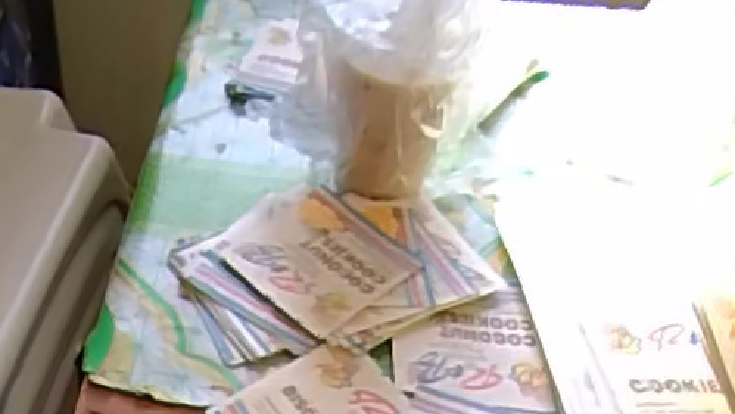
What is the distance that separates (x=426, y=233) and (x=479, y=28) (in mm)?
110

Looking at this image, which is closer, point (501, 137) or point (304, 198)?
point (304, 198)

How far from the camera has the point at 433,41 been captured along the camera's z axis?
1.266 feet

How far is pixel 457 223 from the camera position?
472mm

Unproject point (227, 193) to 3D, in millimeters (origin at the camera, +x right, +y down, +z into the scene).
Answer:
(-72, -7, 462)

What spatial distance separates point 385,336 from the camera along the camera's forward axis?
1.322 ft

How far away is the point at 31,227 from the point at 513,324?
12.40 inches

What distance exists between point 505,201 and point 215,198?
0.15m

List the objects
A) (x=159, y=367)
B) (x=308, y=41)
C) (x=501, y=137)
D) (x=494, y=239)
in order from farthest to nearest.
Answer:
(x=501, y=137) > (x=494, y=239) > (x=308, y=41) > (x=159, y=367)

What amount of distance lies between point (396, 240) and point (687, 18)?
284 mm

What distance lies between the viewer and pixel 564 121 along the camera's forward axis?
1.748 ft

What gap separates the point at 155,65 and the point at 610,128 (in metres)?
0.78

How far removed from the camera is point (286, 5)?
574mm

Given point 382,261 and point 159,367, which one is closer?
point 159,367

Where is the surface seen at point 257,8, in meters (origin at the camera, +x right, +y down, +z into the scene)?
(-0.072, -0.130, 0.590)

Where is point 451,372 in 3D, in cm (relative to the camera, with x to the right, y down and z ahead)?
(3.4, 7.0, 39.9)

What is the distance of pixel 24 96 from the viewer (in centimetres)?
65.7

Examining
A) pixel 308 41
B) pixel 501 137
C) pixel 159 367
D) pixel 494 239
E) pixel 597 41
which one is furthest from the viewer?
pixel 597 41

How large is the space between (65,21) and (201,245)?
2.811 ft

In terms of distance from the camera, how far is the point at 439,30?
15.06 inches

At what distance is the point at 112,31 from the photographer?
114.1 centimetres

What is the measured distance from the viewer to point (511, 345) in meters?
0.42

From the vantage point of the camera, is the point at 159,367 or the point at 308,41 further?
the point at 308,41
